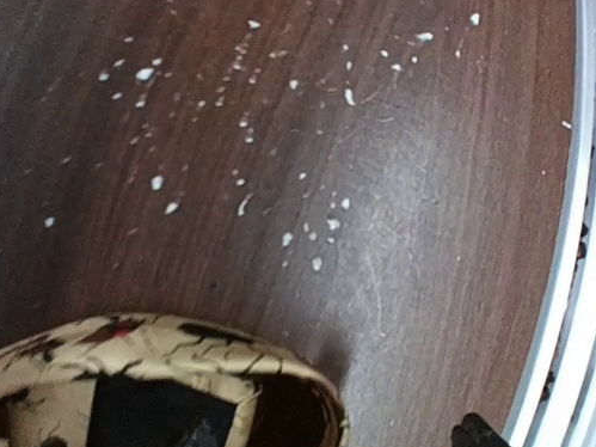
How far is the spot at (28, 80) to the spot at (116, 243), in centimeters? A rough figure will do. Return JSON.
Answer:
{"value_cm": 7}
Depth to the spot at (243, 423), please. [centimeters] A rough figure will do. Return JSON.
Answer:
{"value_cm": 13}
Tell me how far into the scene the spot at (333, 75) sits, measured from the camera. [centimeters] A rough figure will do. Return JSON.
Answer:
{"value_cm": 14}
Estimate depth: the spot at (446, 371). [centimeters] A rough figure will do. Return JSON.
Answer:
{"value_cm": 14}
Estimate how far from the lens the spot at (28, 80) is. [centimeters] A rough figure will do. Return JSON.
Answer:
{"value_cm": 12}
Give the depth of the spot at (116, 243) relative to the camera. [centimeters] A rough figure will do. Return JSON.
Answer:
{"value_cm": 13}
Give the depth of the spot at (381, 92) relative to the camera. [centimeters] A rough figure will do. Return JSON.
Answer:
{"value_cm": 15}
